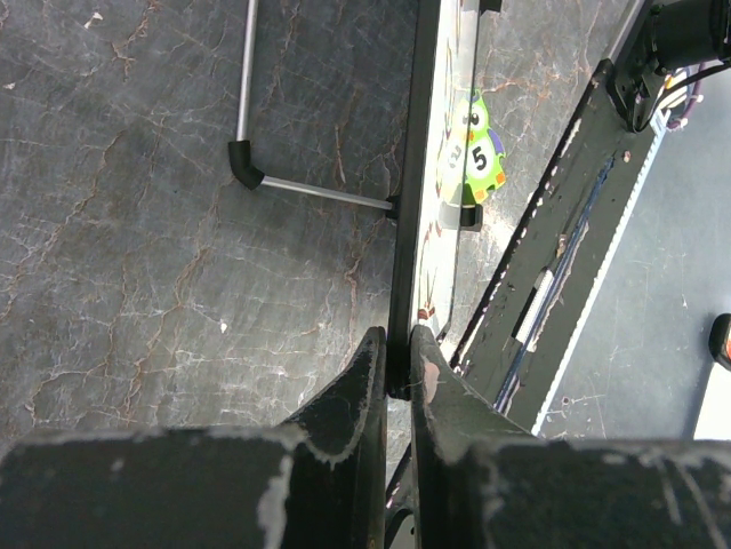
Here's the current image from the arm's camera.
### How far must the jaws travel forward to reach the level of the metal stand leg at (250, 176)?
I'd say 126 mm.

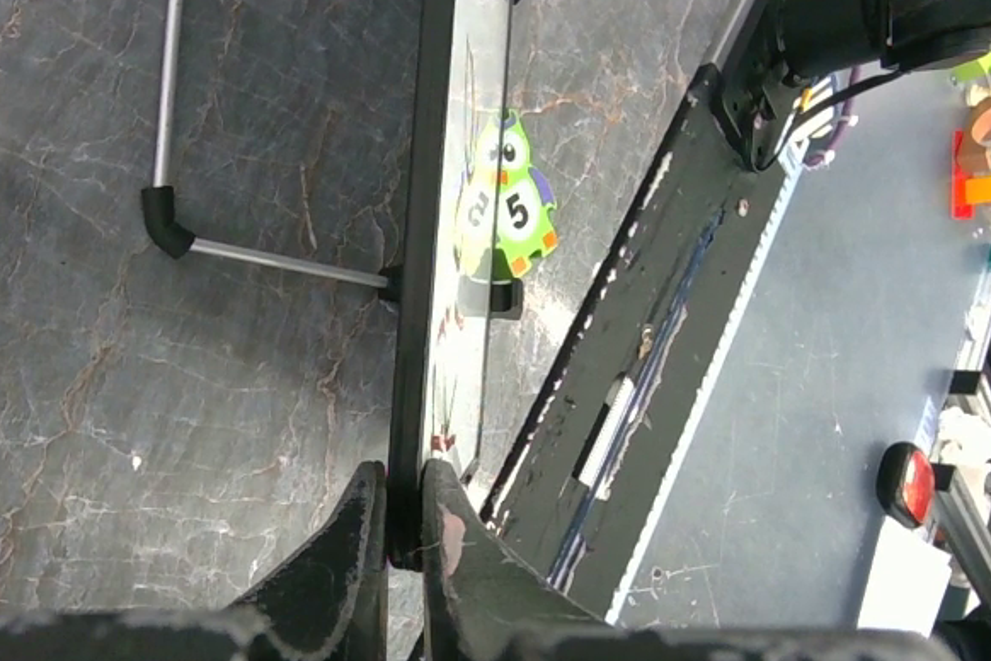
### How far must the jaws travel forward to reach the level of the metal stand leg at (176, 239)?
I'd say 127 mm.

